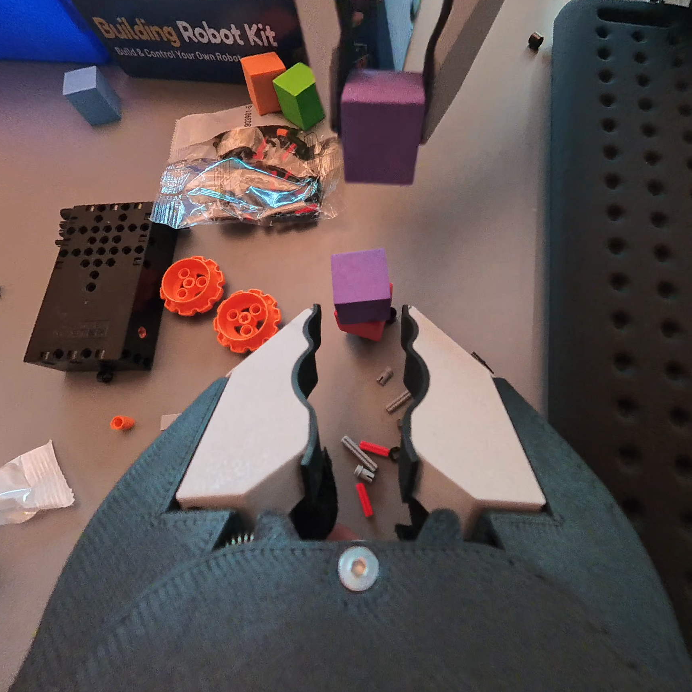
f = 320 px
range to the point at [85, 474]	19 cm
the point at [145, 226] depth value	21 cm
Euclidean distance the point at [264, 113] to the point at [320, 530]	28 cm
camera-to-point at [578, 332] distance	16 cm
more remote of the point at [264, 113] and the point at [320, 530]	The point at [264, 113]
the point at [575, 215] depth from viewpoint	18 cm
